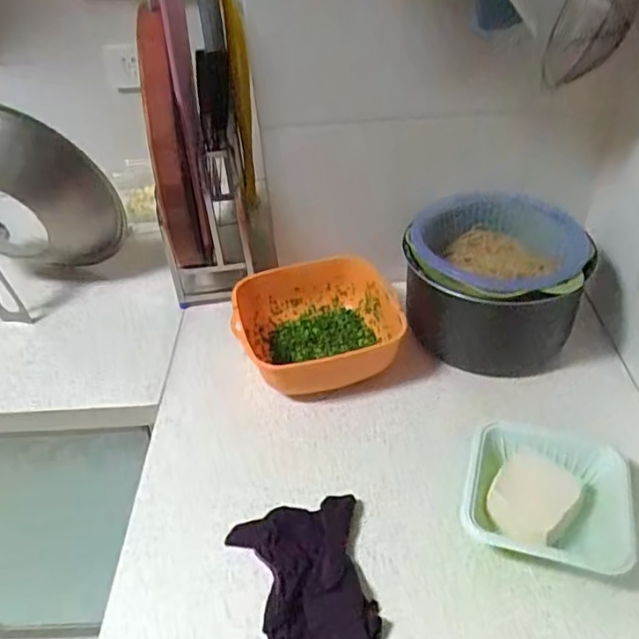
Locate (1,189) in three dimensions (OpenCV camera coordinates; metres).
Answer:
(-0.445, -0.182, 0.845)

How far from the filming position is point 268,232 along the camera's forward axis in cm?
143.2

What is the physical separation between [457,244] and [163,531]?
492mm

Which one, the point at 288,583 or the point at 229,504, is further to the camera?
the point at 229,504

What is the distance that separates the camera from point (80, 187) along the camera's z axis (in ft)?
2.878

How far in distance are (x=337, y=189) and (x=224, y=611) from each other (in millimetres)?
982

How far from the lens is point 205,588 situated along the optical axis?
587 mm

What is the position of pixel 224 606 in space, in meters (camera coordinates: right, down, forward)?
(-0.090, 0.272, 0.572)

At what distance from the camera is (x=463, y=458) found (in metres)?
0.651

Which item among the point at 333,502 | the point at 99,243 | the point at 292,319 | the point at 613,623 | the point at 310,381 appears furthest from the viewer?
the point at 99,243

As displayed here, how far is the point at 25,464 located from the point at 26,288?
0.288 meters

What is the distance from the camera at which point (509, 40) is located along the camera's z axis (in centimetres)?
65.8

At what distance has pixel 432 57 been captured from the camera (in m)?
0.739

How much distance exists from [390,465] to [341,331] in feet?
0.711

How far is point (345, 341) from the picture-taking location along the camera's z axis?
810mm

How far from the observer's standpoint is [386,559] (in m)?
0.593

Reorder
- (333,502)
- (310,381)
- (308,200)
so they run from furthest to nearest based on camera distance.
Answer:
(308,200)
(310,381)
(333,502)

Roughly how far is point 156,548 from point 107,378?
280 millimetres

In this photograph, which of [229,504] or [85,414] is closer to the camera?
[229,504]

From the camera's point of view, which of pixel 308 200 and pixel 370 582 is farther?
pixel 308 200

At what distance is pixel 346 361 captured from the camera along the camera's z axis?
0.696m

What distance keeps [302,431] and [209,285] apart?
287 millimetres

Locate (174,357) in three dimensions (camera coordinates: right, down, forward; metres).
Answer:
(-0.195, 0.051, 0.811)
